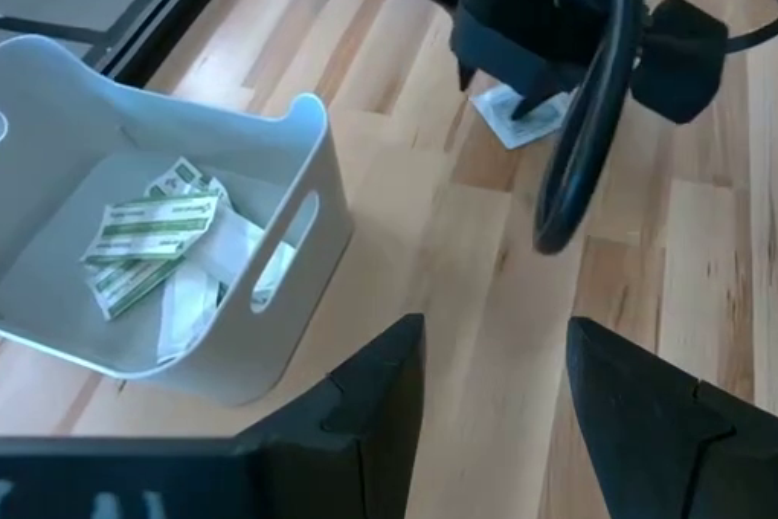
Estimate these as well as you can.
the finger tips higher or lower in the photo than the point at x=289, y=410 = Higher.
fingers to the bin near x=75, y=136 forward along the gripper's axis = 20 centimetres.
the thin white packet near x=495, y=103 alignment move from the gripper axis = 1 centimetre to the right; 4 centimetres up.
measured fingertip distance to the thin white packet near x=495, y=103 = 25 centimetres.
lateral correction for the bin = Left.
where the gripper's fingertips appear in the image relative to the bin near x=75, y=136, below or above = Below.
